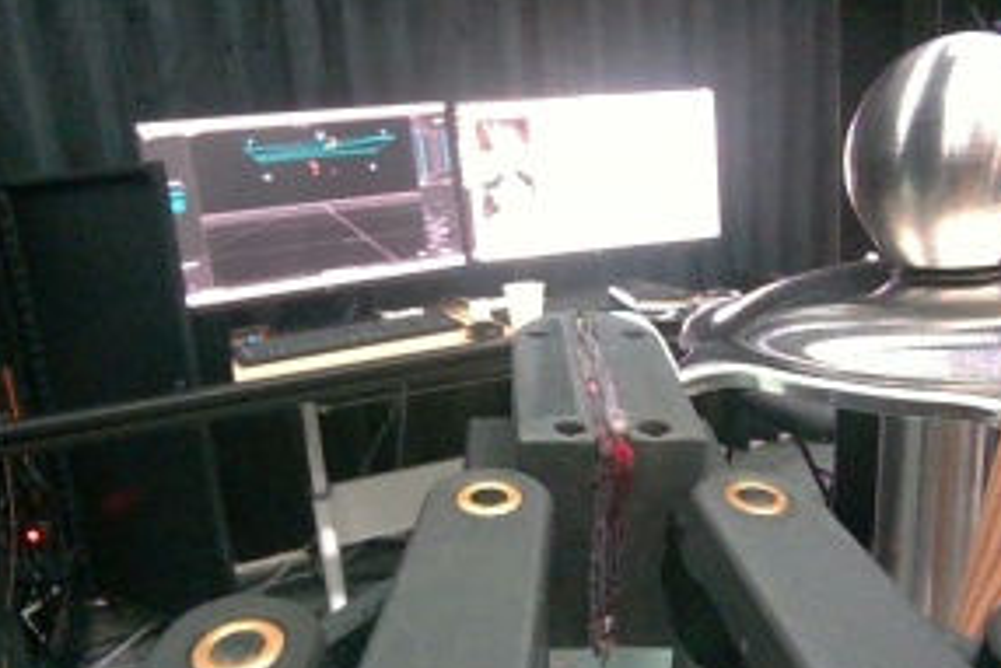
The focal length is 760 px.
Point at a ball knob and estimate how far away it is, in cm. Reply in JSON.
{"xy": [964, 145], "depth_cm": 10.8}
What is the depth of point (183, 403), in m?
0.98
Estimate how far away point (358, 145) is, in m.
1.53
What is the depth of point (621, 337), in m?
0.11
